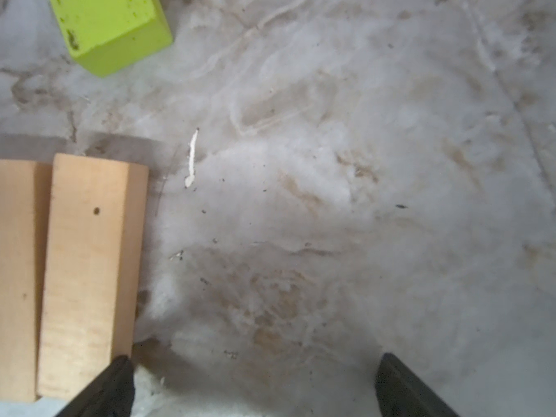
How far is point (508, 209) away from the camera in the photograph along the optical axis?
0.324ft

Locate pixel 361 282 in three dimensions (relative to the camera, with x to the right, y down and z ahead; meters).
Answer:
(0.029, 0.024, 0.099)

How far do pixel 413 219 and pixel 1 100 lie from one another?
0.503 ft

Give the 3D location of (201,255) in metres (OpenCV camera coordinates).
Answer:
(-0.028, 0.016, 0.098)

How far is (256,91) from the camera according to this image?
0.096 meters

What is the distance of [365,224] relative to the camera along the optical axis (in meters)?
0.098

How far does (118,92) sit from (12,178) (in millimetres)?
43

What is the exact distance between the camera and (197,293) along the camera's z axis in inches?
3.87

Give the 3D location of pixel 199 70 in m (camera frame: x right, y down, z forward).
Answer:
(-0.028, -0.045, 0.095)

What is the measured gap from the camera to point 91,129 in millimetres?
95

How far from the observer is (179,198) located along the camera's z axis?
3.81 inches

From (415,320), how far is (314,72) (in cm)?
8.7

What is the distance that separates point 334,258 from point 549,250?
0.231 ft

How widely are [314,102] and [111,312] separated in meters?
0.093

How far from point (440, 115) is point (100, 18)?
4.37 inches

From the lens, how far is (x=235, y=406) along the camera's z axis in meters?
0.100

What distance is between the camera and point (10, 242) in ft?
0.270

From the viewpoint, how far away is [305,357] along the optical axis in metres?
0.100
